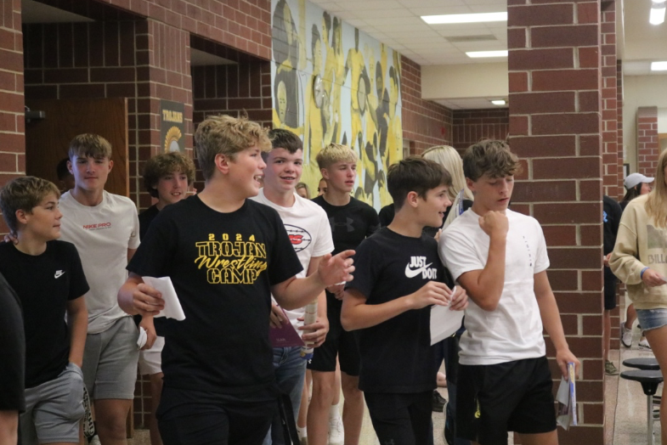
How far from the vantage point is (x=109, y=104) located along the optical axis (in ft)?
19.8

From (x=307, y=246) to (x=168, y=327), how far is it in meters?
1.32

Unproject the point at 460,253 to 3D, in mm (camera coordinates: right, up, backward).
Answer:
(494, -120, -3365)

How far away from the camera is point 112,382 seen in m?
4.29

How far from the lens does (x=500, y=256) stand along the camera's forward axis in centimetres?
323

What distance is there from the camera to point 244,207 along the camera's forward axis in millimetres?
2877

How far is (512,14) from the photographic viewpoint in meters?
4.75

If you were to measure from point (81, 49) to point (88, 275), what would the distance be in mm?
2517

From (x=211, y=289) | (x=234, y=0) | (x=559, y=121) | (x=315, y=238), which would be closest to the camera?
(x=211, y=289)

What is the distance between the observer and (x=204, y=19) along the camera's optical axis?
7.07m

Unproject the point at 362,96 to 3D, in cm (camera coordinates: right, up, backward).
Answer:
(40, 174, -1198)

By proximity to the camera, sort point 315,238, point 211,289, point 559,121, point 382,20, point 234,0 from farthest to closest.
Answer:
point 382,20, point 234,0, point 559,121, point 315,238, point 211,289

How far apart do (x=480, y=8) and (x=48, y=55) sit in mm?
5780

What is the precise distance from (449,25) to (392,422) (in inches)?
359

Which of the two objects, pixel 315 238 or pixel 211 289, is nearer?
pixel 211 289

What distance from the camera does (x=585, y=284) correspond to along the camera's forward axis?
471 cm

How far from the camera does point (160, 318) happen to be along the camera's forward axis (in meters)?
2.75

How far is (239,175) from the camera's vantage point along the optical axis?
282cm

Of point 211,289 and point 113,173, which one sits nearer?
point 211,289

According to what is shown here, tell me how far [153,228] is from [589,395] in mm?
2992

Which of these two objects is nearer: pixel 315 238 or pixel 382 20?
pixel 315 238

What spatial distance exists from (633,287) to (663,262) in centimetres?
21

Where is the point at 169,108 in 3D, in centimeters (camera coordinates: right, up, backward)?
(-121, 84, -639)
